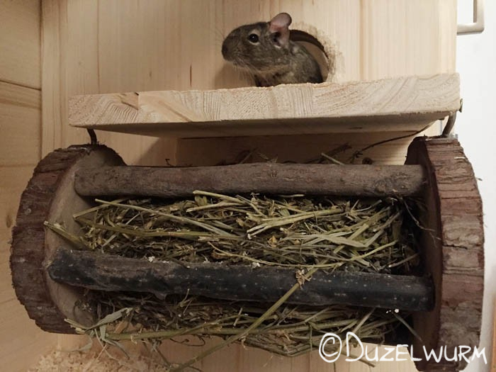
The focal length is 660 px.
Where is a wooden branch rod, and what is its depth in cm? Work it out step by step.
Position in the image: (237, 281)
Endpoints: (47, 267), (433, 295)
Size in pixels = √((433 − 47)² + (295 − 267)²) = 387 px
Actual size ≈ 23.5 cm
Depth = focal length × actual size ÷ size in pixels = 660 × 23.5 ÷ 387 = 40.1 cm
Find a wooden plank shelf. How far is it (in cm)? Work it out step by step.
Position in the image: (273, 108)
Endpoints: (69, 116), (457, 102)
Size in pixels = √((457 − 69)² + (116 − 102)²) = 388 px
Actual size ≈ 23.4 cm
Depth = focal length × actual size ÷ size in pixels = 660 × 23.4 ÷ 388 = 39.8 cm
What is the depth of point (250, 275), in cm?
40.0
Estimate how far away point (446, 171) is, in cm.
37.9
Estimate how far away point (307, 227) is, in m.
0.417
